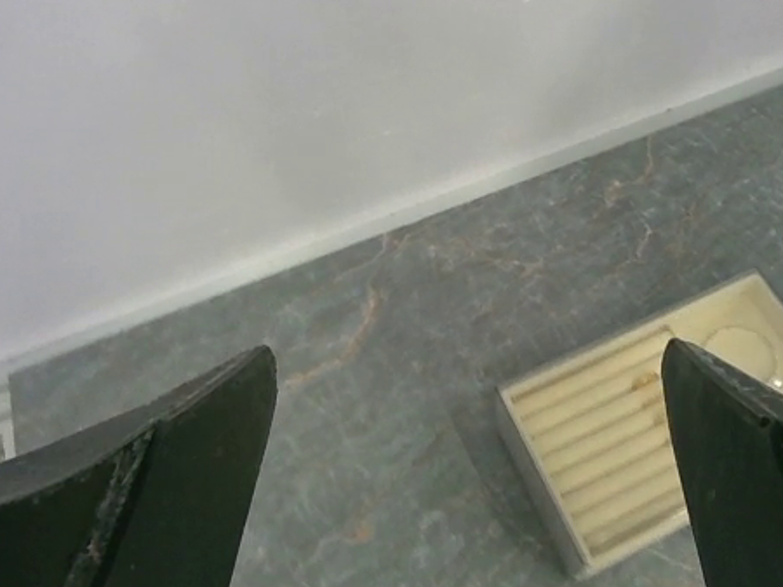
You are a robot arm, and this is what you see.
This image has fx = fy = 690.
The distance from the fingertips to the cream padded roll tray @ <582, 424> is 15 inches.
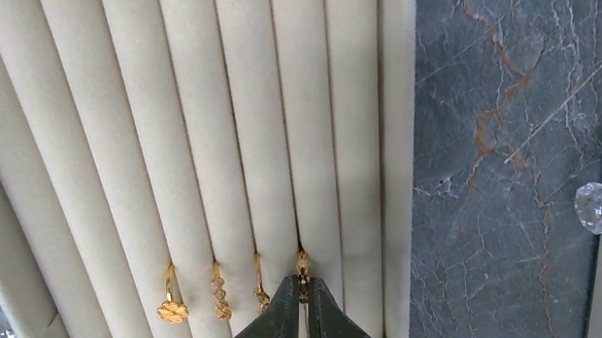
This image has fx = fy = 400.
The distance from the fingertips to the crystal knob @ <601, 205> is 4 inches.
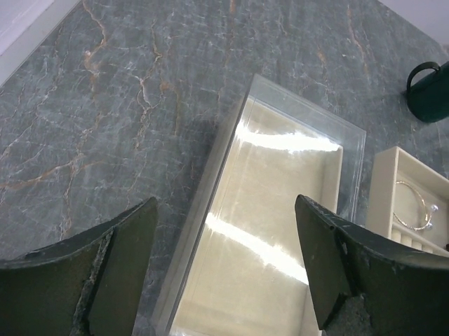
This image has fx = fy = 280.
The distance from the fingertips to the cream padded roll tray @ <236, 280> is 5 inches.
